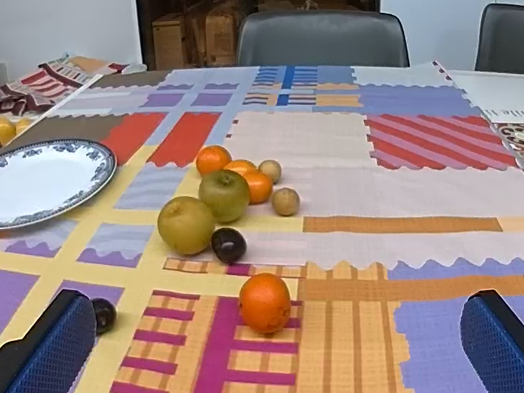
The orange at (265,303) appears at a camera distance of 11.2 inches.
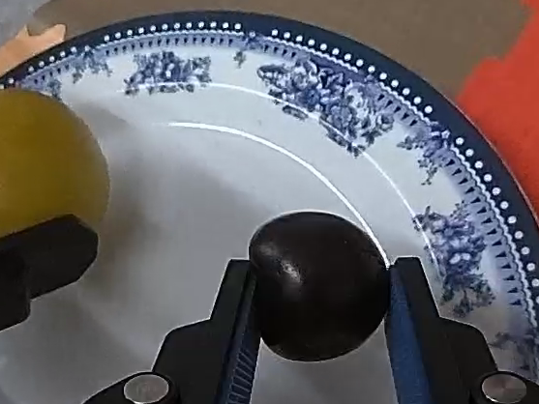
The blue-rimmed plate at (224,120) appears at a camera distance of 7.1 inches.
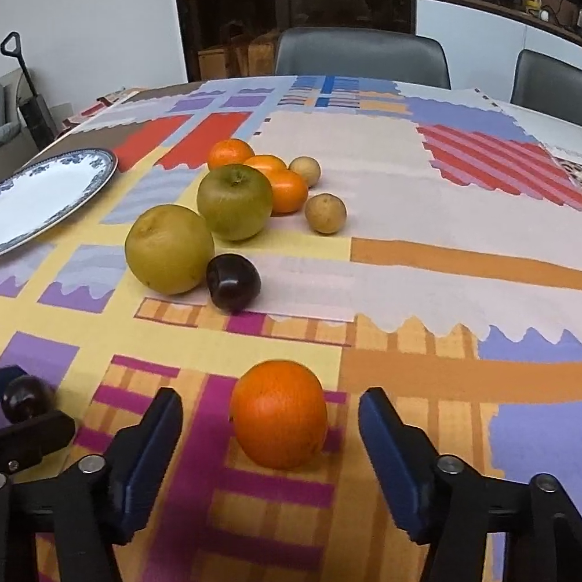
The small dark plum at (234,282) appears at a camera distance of 6.9 inches.
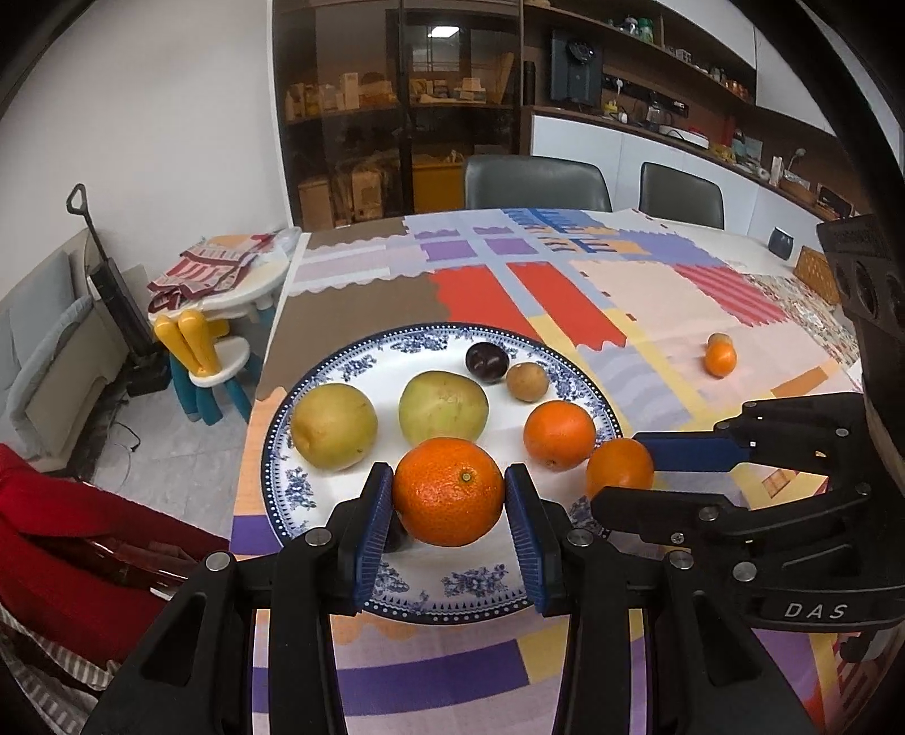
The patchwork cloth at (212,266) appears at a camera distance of 40.0 inches.
